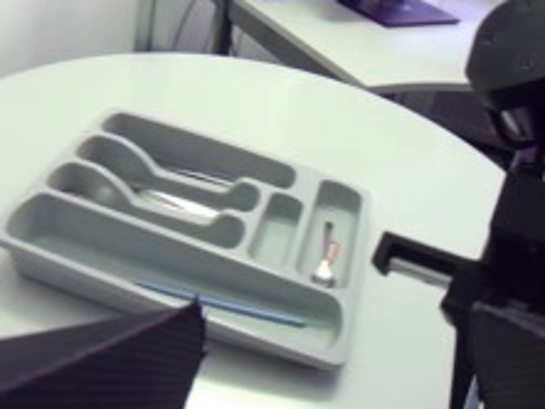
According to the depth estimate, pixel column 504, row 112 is 23.5 centimeters from the camera.
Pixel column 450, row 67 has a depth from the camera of 123.0 centimeters.
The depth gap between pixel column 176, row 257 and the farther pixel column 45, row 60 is 51.0 centimeters.
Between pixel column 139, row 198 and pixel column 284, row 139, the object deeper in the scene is pixel column 284, row 139.
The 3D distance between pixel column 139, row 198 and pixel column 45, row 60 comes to 61.7 centimeters.
